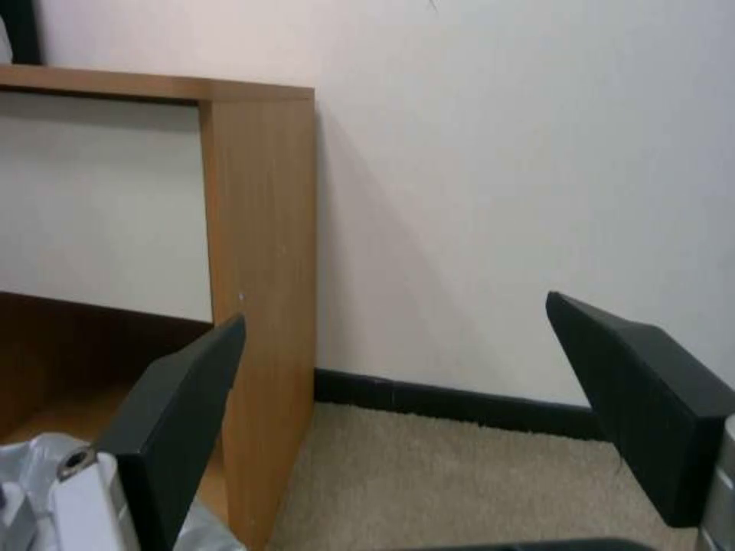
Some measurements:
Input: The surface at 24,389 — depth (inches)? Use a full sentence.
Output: Along the camera's viewing axis, the surface at 24,389 is 21.8 in out.
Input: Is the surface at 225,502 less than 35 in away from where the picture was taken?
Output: yes
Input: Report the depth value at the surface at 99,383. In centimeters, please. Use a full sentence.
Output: From where the picture was taken, the surface at 99,383 is about 62.8 cm away.
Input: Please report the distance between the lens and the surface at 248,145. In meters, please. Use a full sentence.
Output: The surface at 248,145 is at a depth of 0.372 m.
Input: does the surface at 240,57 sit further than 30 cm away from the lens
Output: yes
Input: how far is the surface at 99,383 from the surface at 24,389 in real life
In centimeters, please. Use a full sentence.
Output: The vector from the surface at 24,389 to the surface at 99,383 has a length of 9.5 cm.
